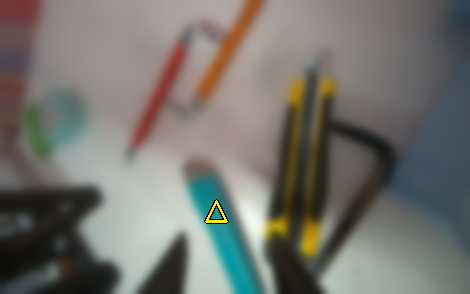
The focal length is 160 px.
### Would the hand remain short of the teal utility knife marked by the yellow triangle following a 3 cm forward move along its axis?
yes

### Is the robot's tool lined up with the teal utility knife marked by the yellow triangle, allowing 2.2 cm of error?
no

